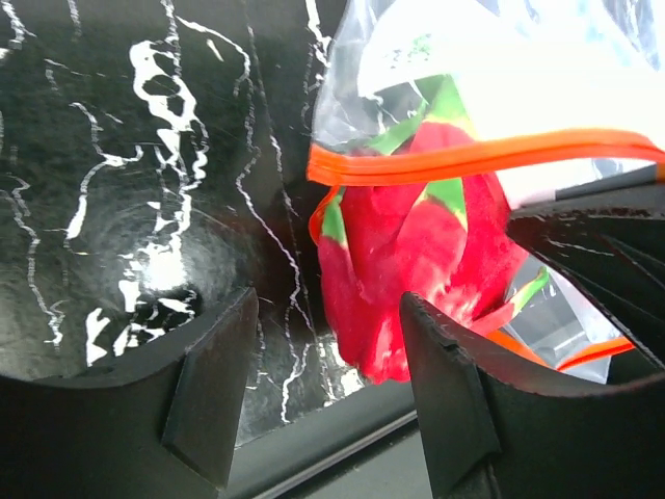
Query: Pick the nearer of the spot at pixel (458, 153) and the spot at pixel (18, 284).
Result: the spot at pixel (458, 153)
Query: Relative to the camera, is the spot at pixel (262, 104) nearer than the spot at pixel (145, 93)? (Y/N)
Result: N
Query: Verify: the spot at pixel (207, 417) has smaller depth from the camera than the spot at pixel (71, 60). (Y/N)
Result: Y
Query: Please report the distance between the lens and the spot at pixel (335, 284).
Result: 7.0 inches
